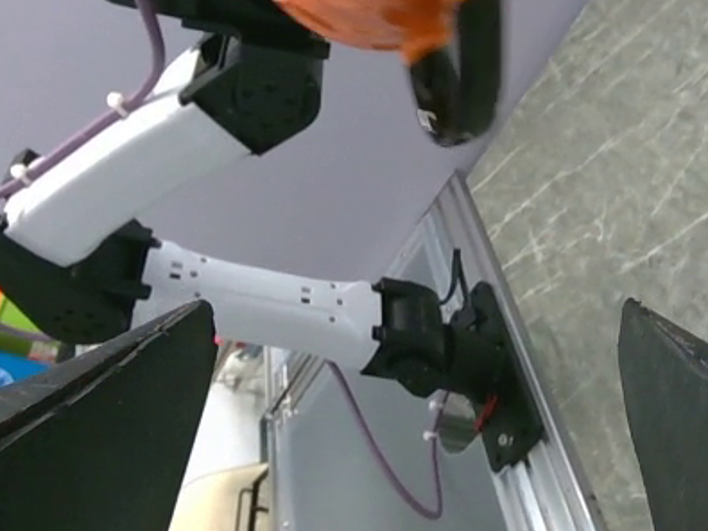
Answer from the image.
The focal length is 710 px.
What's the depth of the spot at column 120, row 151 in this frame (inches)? 17.1in.
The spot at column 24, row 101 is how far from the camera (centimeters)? 76.4cm.
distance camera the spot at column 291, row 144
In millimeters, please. 843mm.
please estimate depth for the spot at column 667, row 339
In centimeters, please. 11.2cm.
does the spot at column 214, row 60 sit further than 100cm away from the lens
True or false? False.
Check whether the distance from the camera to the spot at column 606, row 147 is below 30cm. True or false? False.
